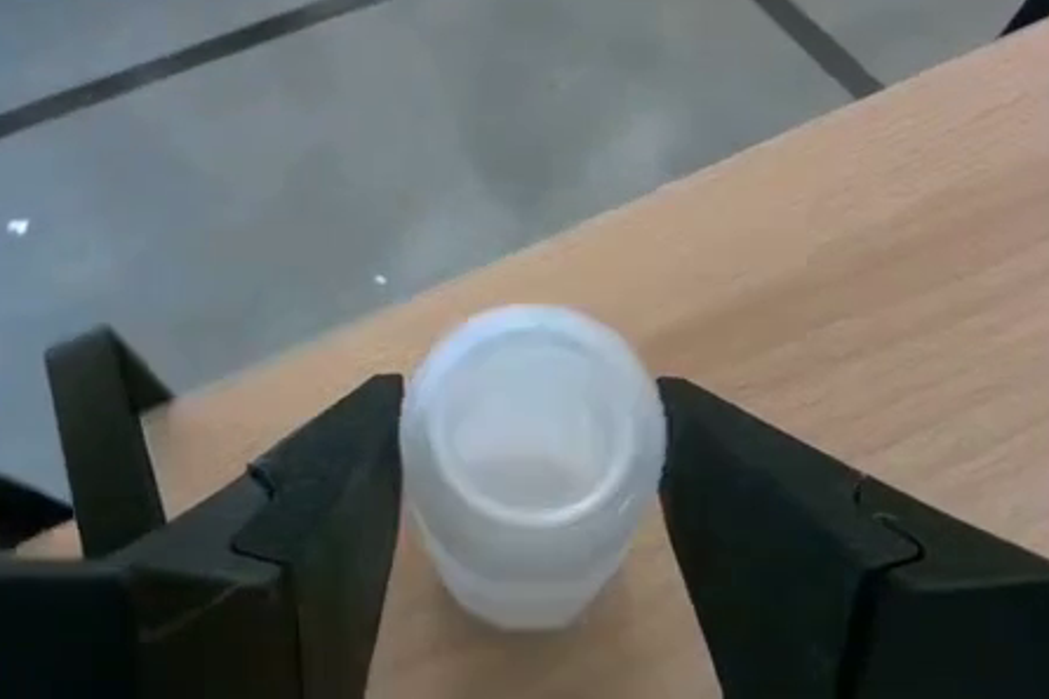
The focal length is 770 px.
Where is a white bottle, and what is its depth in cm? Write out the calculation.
Position in the image: (532, 424)
Edges: (403, 467), (662, 467)
Size in pixels = 662 − 403 = 259 px
True size ≈ 3.1 cm
Distance from the camera = focal length × true size / size in pixels = 770 × 3.1 / 259 = 9.2 cm
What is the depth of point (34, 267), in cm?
137.7
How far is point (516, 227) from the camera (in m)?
1.370
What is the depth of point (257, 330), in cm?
128.6
